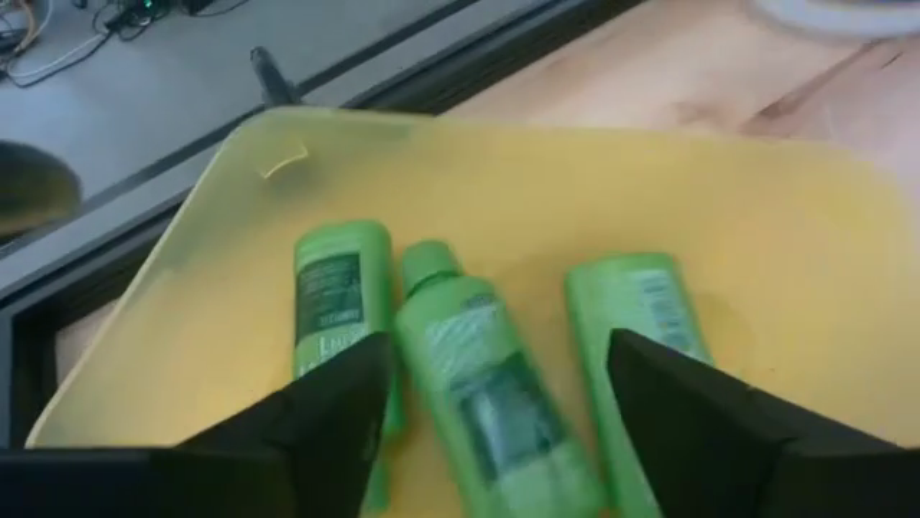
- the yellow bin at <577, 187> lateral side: right
